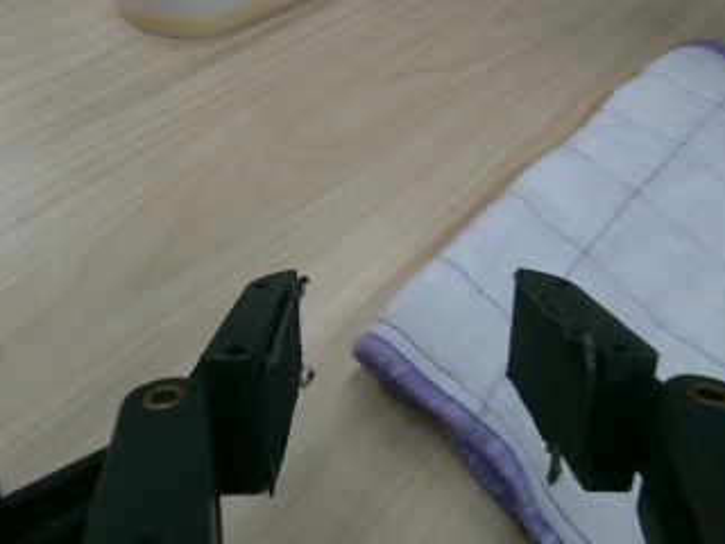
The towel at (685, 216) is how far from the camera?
About 20.4 centimetres.

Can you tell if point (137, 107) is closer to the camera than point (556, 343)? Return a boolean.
False

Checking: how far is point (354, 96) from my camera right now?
About 23.0 centimetres.

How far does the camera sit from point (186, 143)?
About 20.1 centimetres.

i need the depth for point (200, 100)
About 21.6 centimetres.

